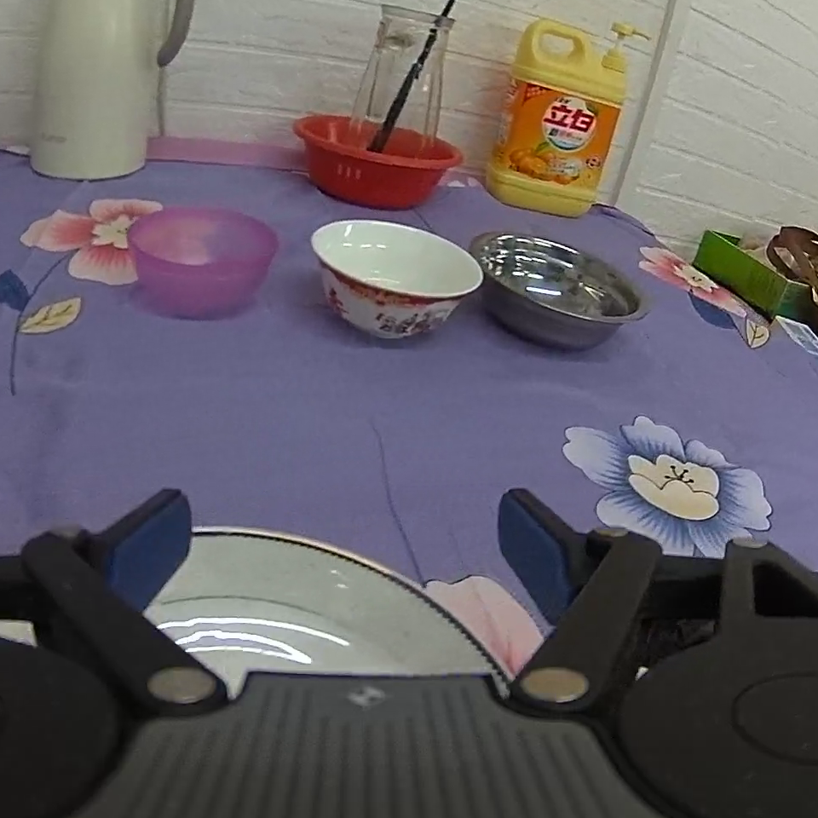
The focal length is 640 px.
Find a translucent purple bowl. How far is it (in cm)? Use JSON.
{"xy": [198, 277], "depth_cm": 36.6}
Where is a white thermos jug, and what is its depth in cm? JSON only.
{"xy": [103, 58], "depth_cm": 52.3}
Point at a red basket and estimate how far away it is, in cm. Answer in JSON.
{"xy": [396, 177], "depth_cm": 61.6}
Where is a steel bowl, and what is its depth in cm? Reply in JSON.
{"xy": [533, 304], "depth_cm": 41.6}
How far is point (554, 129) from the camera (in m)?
0.708
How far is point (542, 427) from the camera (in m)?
0.369
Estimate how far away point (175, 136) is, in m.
0.713
